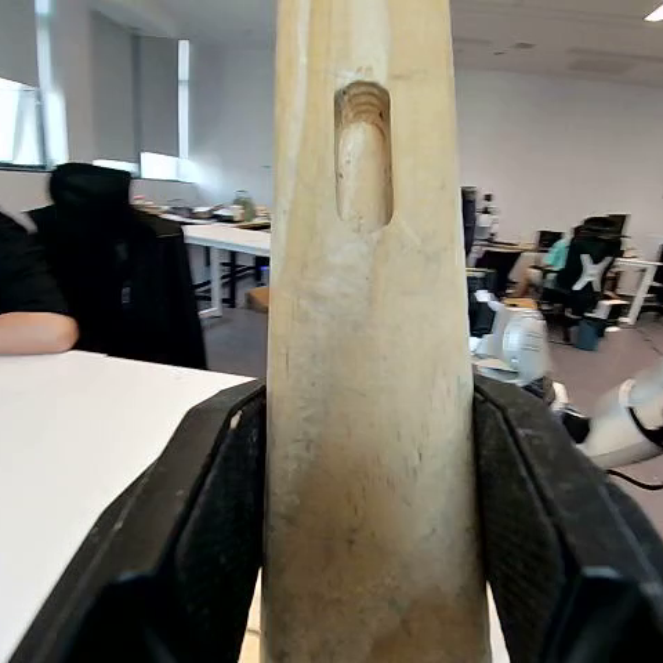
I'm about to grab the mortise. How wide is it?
0.4 inches.
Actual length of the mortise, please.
1.2 inches.
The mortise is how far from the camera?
3.4 inches.
